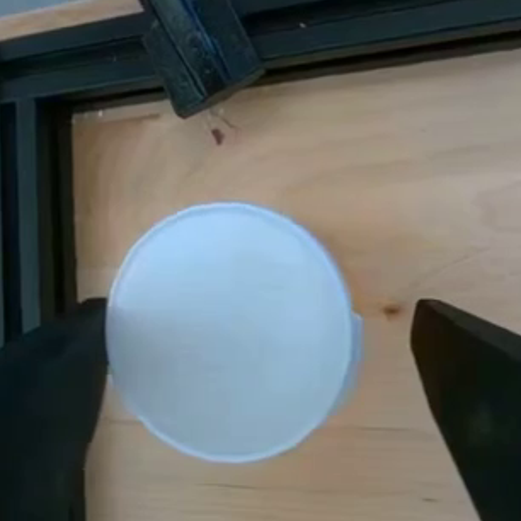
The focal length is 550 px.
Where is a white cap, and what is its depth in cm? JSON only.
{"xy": [232, 324], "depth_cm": 9.4}
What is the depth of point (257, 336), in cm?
9.2
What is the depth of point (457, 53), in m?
0.15
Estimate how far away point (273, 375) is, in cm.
9.1
